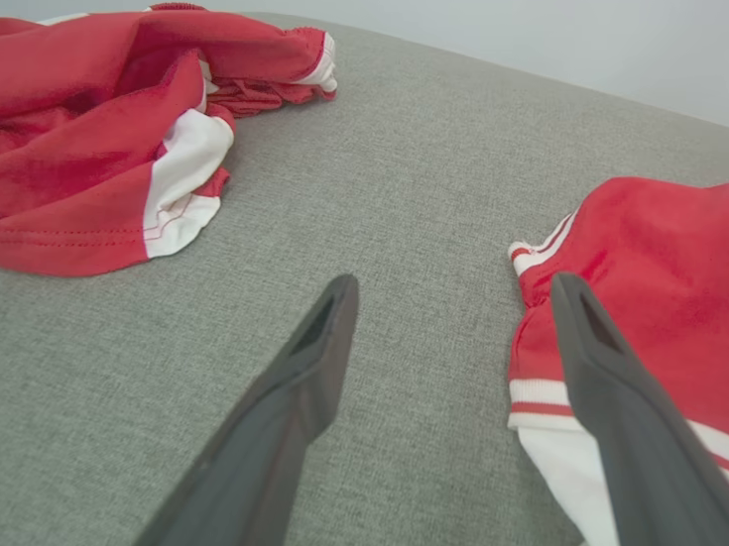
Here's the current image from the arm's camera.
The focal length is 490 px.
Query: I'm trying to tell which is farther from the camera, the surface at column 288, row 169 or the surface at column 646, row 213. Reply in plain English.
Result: Of the two, the surface at column 288, row 169 and the surface at column 646, row 213, the farther is the surface at column 288, row 169.
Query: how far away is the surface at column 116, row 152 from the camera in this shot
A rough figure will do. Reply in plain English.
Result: Seen from the camera, the surface at column 116, row 152 lies at a depth of 9 inches.
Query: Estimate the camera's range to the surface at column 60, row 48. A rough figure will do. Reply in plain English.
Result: The distance from the camera to the surface at column 60, row 48 is 9 inches.
